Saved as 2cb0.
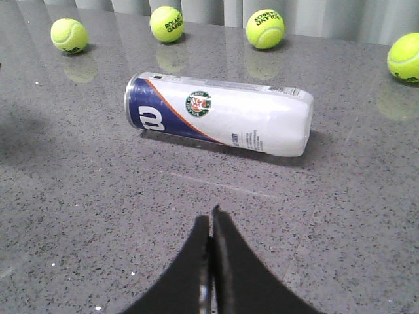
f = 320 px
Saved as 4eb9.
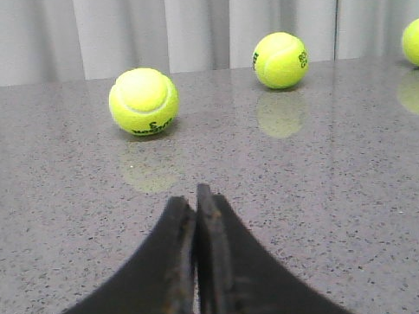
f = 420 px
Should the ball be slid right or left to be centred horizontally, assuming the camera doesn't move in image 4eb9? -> right
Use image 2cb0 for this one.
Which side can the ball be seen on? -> right
